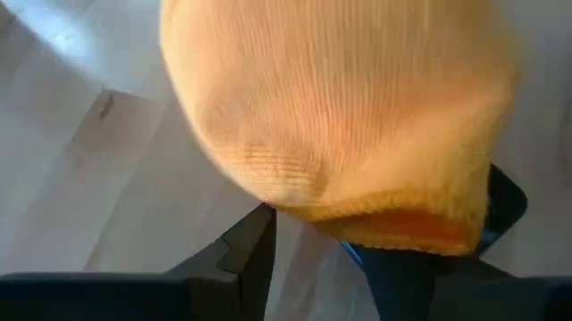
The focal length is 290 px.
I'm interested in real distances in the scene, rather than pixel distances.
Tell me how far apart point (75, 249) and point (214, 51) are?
11.6 cm

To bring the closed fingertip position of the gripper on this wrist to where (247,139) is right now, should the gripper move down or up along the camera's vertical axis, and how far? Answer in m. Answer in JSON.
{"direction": "up", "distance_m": 0.025}

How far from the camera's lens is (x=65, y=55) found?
0.558 feet

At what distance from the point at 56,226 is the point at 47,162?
0.116 feet

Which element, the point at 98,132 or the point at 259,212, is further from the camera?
the point at 98,132

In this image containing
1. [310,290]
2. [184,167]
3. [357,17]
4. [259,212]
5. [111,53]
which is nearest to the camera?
[357,17]

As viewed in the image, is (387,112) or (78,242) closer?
(387,112)

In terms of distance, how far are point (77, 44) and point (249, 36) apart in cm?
16.0

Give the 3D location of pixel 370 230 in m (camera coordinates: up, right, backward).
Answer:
(-0.017, 0.021, -0.073)

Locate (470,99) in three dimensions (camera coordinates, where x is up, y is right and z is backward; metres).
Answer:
(0.015, 0.043, -0.067)

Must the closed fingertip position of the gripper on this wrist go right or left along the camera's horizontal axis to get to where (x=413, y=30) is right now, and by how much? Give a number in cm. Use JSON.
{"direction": "right", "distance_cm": 1.9}

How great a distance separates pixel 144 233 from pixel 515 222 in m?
0.16

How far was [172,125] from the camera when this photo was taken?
0.15m

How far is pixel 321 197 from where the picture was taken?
0.07m

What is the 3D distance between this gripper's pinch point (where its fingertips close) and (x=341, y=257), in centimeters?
2.8

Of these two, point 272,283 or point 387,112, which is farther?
point 272,283

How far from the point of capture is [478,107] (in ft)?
0.22

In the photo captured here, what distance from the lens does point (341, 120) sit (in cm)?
7.2

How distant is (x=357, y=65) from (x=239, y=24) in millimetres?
31

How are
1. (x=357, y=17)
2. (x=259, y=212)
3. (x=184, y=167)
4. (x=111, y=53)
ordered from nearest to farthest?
(x=357, y=17), (x=259, y=212), (x=184, y=167), (x=111, y=53)

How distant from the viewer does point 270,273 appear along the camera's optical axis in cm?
8.9

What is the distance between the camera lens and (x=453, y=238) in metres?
0.06

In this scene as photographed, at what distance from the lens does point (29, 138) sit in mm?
151

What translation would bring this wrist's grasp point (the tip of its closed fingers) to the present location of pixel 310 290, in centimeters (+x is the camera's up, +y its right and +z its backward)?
(-3.3, -0.1, -0.9)

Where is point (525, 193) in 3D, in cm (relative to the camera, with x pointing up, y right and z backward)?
(-1.4, 10.7, -12.8)

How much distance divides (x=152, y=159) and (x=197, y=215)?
0.04 meters

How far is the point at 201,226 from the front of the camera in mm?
130
